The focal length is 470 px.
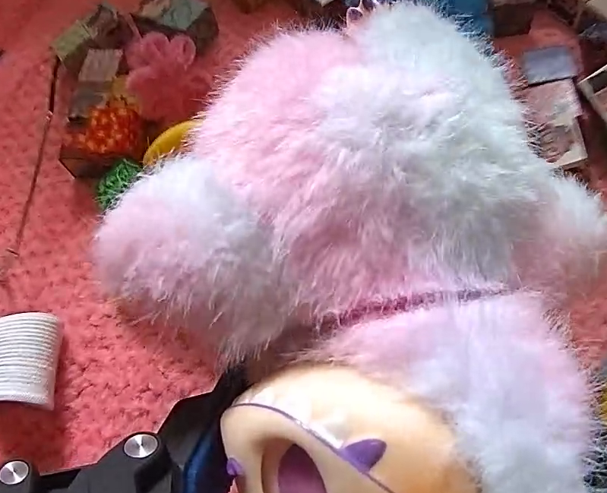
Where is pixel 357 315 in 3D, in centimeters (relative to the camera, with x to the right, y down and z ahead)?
(0.9, 1.1, 7.6)

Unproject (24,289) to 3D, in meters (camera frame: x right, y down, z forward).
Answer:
(-0.124, 0.019, 0.181)

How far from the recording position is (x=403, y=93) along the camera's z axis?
0.269ft

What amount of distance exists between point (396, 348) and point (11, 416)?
0.16 meters

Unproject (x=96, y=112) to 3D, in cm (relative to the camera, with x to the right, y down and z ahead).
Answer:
(-8.8, -5.4, 17.8)

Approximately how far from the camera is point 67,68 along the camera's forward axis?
0.21 metres

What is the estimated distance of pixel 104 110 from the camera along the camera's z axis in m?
0.18

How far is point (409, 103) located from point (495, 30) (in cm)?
13.1

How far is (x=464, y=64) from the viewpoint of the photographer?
90mm

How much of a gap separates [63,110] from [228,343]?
185mm

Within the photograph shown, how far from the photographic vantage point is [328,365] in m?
0.07

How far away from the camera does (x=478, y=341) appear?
2.69 inches

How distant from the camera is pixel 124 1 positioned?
0.23 meters

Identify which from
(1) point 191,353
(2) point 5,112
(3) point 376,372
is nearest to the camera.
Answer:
(3) point 376,372

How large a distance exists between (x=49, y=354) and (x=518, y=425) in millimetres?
154

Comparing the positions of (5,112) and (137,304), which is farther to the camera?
(5,112)

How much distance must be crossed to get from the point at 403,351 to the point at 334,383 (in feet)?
0.04

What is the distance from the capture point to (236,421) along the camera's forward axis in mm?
77

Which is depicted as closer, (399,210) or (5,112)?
(399,210)

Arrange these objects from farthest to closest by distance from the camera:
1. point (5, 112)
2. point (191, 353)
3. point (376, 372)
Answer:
point (5, 112)
point (191, 353)
point (376, 372)

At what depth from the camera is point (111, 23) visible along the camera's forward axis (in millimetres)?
209

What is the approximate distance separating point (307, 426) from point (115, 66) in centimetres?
19.2

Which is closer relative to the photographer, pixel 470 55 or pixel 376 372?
pixel 376 372
